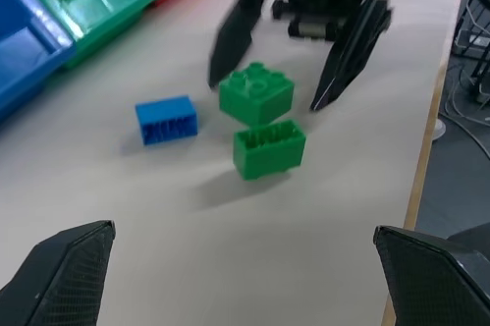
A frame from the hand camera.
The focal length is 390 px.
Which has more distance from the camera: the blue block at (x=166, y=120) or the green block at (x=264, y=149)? the blue block
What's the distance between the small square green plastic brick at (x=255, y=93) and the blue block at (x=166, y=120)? ~51 mm
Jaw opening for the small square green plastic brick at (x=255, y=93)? ~42 mm
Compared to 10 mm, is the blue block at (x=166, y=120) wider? yep
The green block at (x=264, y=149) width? ~23 mm
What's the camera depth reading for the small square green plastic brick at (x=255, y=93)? ~214 mm
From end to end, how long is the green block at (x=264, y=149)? ~35 mm
